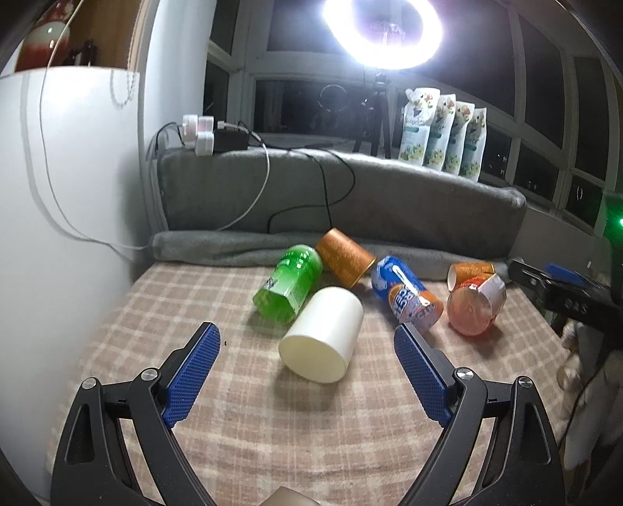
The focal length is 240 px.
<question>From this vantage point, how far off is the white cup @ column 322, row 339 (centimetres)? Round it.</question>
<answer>Approx. 21 centimetres</answer>
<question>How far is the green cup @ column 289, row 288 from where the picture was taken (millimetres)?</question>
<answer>Approx. 302 millimetres</answer>
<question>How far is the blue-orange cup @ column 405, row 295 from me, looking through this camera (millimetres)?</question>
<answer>Approx. 305 millimetres</answer>
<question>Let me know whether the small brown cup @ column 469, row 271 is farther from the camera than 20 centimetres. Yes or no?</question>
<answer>Yes</answer>
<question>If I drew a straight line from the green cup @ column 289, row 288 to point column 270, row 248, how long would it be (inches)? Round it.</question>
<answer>Approx. 6 inches</answer>
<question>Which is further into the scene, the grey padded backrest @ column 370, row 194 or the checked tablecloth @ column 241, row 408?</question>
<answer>The grey padded backrest</answer>
